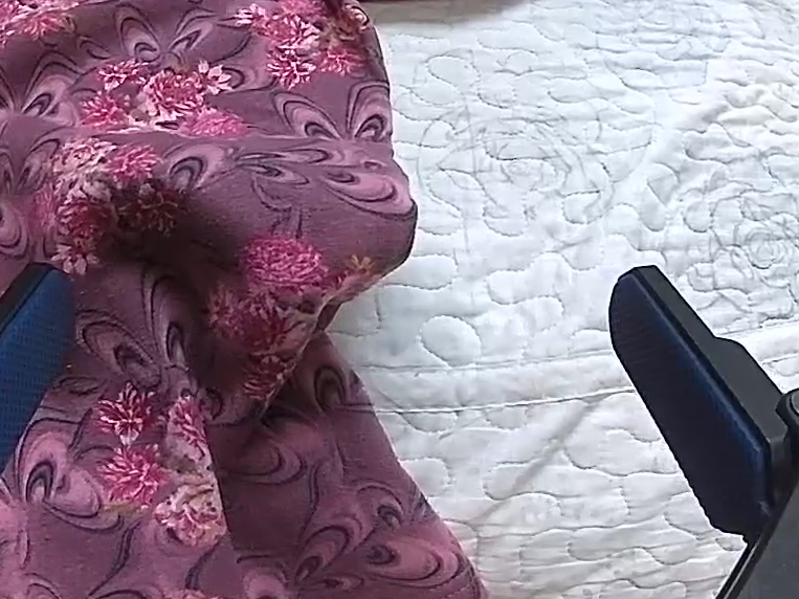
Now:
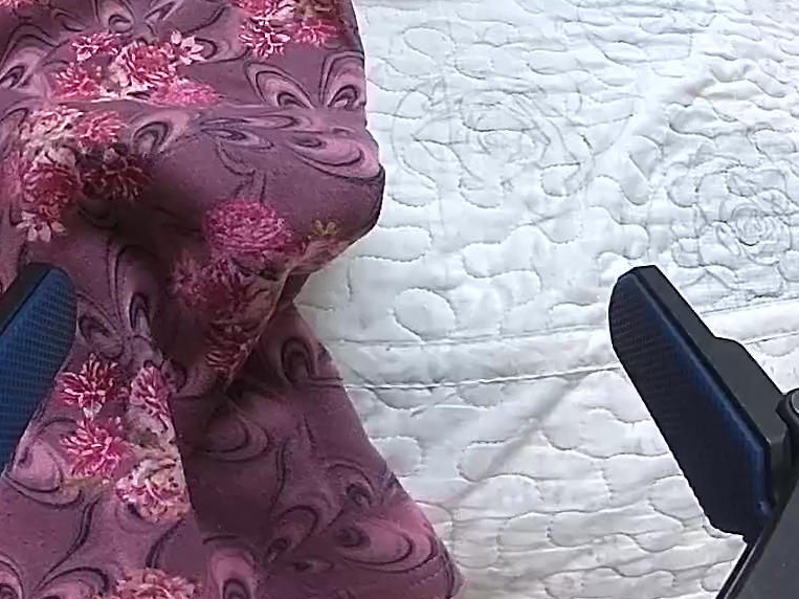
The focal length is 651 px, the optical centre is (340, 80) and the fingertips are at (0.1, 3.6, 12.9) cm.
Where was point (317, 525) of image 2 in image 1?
[349, 544]
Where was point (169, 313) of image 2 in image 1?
[205, 344]
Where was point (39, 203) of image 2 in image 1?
[74, 236]
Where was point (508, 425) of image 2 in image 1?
[532, 446]
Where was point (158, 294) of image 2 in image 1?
[194, 325]
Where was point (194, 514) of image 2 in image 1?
[229, 536]
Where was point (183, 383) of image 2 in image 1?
[219, 411]
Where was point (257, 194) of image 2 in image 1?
[293, 230]
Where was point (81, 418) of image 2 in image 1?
[118, 445]
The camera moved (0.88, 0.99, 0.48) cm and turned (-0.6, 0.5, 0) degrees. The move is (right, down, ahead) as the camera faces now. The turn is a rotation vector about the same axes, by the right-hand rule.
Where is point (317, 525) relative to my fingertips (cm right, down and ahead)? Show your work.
In image 1: (349, 544)
Lens distortion: too large to triangulate
Depth by eye ≈ 17.3 cm
Right of the camera ≈ -0.7 cm
Down from the camera ≈ 14.2 cm
From the fingertips = (right, down, depth) − fingertips = (-0.7, 14.2, 17.3) − (0.1, 3.6, 12.9) = (-0.8, 10.6, 4.4) cm
Would the fingertips close on that exact spot? no
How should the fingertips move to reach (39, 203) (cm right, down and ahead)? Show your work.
In image 1: (74, 236)
Lens distortion: too large to triangulate
Depth by eye ≈ 20.4 cm
Right of the camera ≈ -10.4 cm
Down from the camera ≈ 4.2 cm
From the fingertips = (right, down, depth) − fingertips = (-10.4, 4.2, 20.4) − (0.1, 3.6, 12.9) = (-10.5, 0.6, 7.5) cm
Would the fingertips close on that exact spot? no
